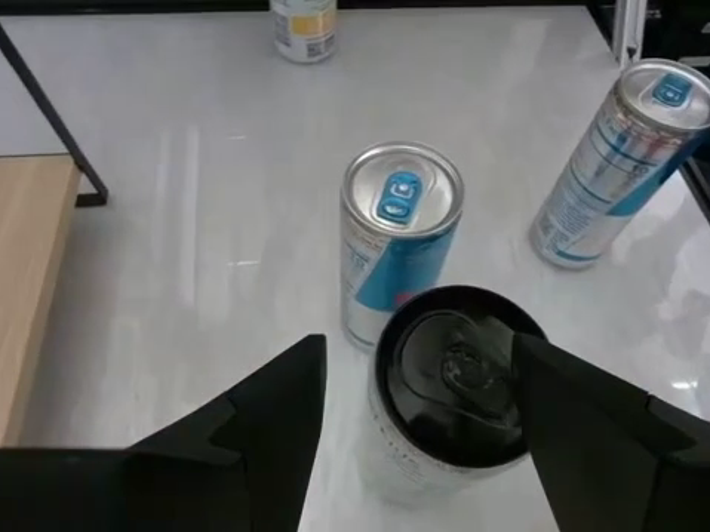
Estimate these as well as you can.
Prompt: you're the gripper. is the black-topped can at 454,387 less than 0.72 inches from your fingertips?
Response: No

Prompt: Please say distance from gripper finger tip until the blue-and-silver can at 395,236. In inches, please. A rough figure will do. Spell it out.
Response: Three inches

